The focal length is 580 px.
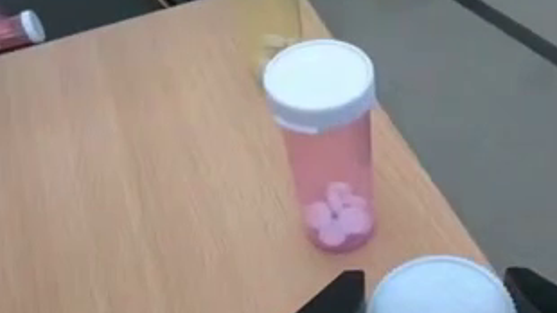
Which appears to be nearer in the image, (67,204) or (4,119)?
(67,204)

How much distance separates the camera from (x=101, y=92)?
9.81 inches

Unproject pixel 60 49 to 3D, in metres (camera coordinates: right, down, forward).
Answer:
(-0.092, -0.046, 0.273)

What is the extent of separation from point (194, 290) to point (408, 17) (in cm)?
188.8

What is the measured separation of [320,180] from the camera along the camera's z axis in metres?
0.16

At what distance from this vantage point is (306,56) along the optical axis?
0.15 metres

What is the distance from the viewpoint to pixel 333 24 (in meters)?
1.98

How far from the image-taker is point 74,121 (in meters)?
0.24

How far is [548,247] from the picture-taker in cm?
125.6

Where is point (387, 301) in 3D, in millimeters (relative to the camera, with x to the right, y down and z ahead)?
(19, 25, 98)

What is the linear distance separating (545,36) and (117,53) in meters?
1.79

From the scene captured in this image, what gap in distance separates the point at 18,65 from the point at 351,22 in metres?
1.78

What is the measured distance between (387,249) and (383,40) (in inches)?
69.81

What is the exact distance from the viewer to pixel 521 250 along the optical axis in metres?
1.26

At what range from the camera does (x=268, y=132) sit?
0.22 m

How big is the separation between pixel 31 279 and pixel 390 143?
12.4 centimetres

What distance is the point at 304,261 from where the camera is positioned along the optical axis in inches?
7.05

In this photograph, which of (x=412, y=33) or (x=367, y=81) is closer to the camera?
(x=367, y=81)

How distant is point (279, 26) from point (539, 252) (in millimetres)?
1220

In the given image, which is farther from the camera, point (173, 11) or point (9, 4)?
point (9, 4)

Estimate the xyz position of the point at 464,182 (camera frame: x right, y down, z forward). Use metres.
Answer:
(0.474, 0.065, 1.428)

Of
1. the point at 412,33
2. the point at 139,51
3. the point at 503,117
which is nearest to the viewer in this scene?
the point at 139,51

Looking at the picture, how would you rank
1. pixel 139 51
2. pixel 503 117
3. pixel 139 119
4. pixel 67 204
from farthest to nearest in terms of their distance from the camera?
pixel 503 117 → pixel 139 51 → pixel 139 119 → pixel 67 204
